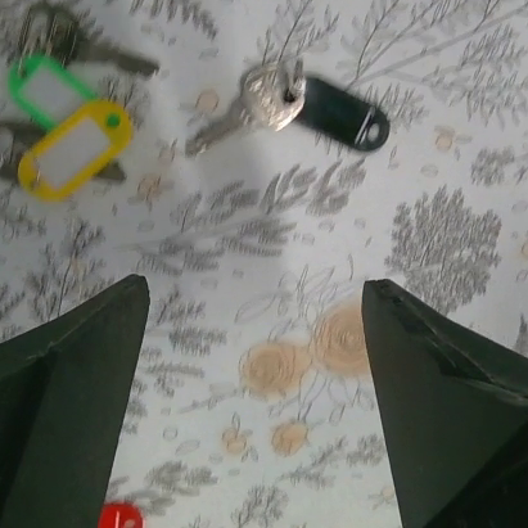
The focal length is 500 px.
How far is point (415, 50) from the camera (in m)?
0.215
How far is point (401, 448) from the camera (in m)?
0.108
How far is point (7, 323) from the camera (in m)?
0.209
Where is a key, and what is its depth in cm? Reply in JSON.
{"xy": [271, 98], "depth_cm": 20.9}
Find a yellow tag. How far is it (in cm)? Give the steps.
Location: (91, 136)
Opposite edges: (27, 191), (124, 110)
Size in the image = √((124 - 27)² + (191 - 110)²) = 126 px
True size ≈ 4.9 cm
Depth = focal length · true size / size in the image = 500 · 4.9 / 126 = 19.4 cm
